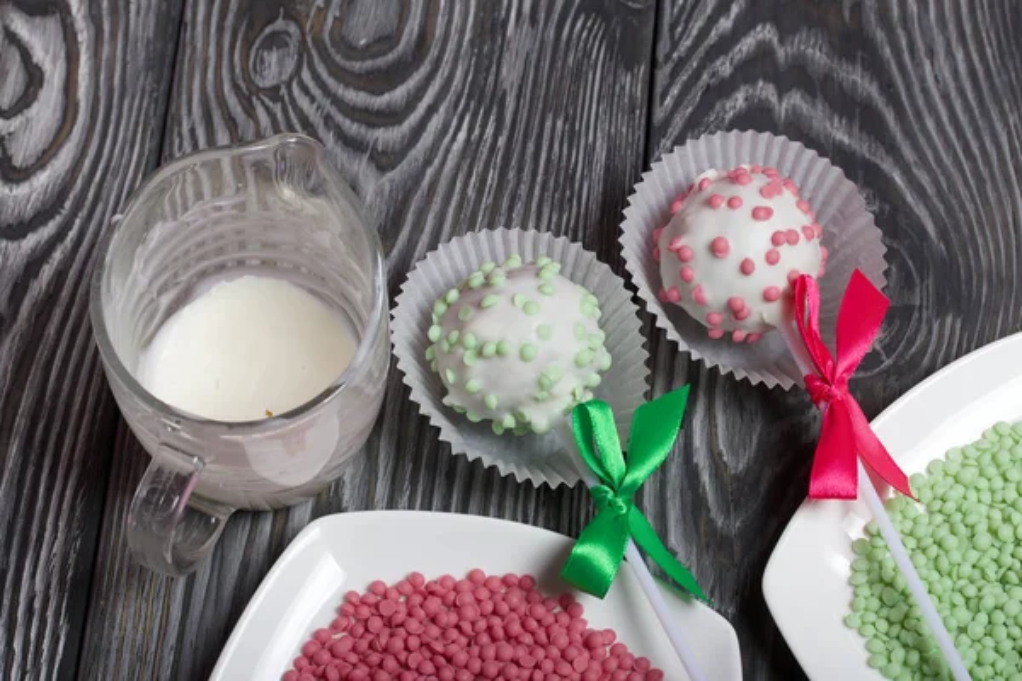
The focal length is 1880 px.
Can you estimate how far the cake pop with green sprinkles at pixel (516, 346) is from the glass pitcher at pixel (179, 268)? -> 3.5 inches
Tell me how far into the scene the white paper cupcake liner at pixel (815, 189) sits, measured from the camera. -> 20.5 inches
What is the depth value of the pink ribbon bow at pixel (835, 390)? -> 19.0 inches
